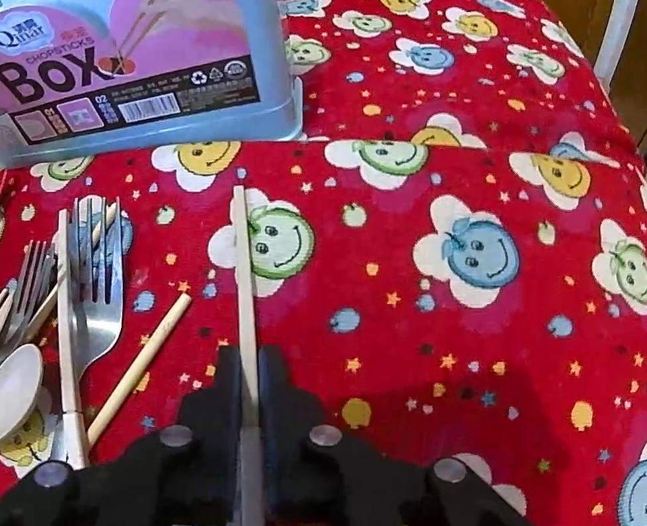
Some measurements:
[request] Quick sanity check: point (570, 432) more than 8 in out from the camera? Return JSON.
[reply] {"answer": false}
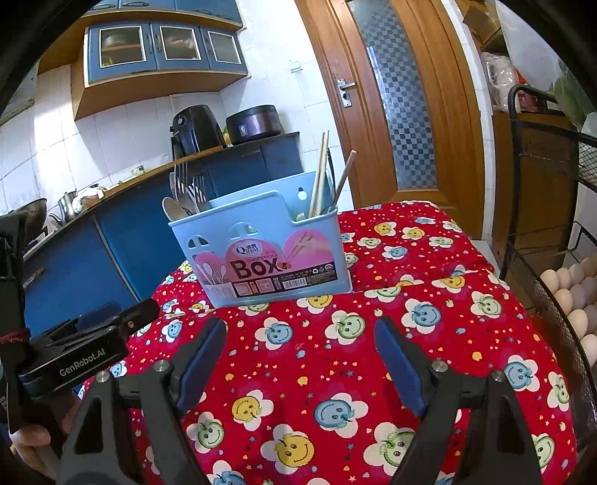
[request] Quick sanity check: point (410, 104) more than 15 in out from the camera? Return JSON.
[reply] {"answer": true}
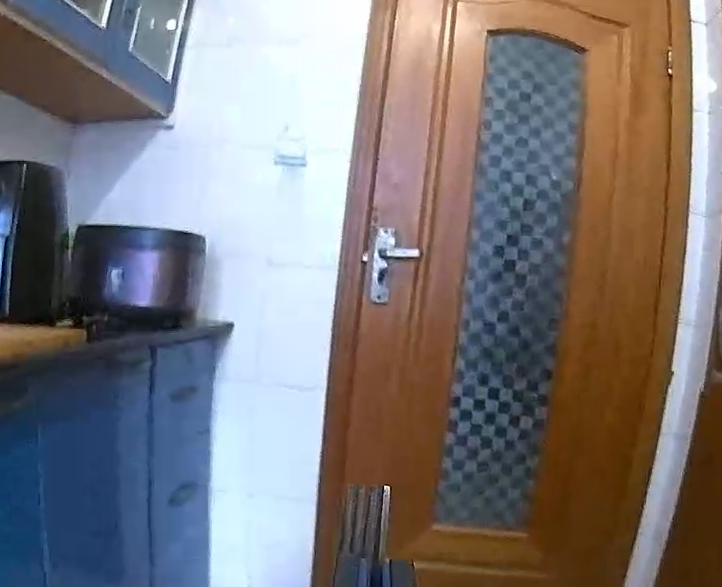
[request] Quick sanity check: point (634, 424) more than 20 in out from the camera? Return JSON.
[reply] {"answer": true}
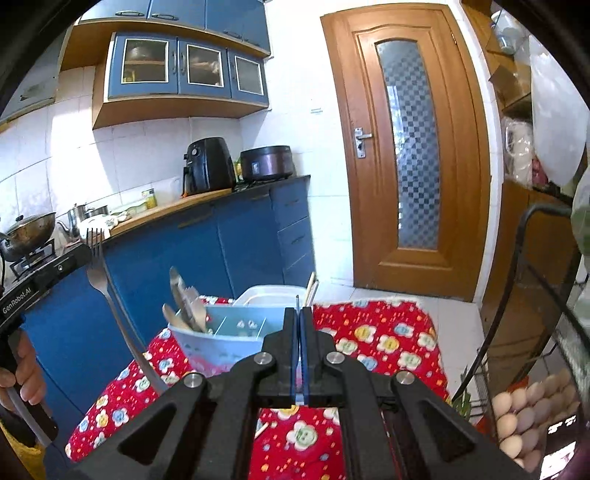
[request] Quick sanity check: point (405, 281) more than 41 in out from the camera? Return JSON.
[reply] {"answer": true}
